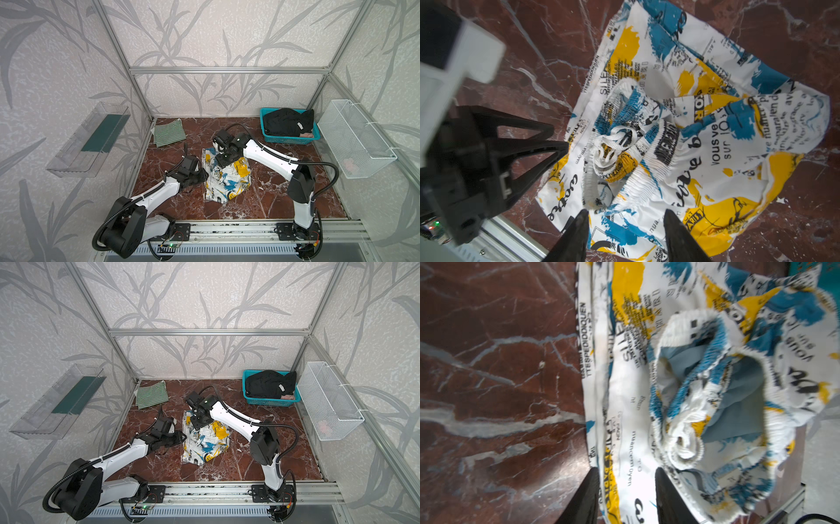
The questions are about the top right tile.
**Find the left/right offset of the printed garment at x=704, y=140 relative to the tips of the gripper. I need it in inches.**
Right: 3.0 inches.

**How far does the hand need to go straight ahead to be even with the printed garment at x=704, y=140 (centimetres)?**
Roughly 5.7 centimetres.

